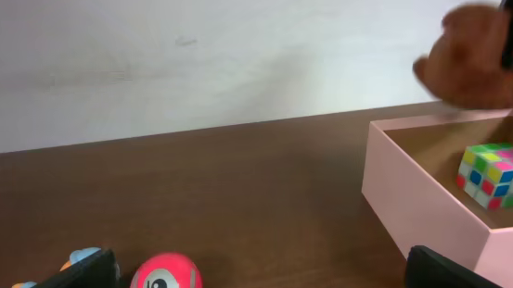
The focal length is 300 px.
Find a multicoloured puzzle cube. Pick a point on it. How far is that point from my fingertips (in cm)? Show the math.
Where the fingertips would meet: at (263, 263), depth ~ 9.5 cm
Multicoloured puzzle cube: at (500, 170), depth ~ 31.8 cm
Ahead = object depth - fingertip depth = 31.8 - 9.5 = 22.3 cm
Right of the fingertips ~ 25.1 cm
Down from the fingertips ~ -1.9 cm
Total distance = sqrt(ahead**2 + right**2 + down**2) = sqrt(22.3**2 + 25.1**2 + (-1.9)**2) = 33.6 cm
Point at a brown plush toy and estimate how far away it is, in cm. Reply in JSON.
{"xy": [461, 73], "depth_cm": 28.3}
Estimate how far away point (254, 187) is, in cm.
42.6
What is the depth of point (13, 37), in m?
0.500
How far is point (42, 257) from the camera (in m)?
0.337
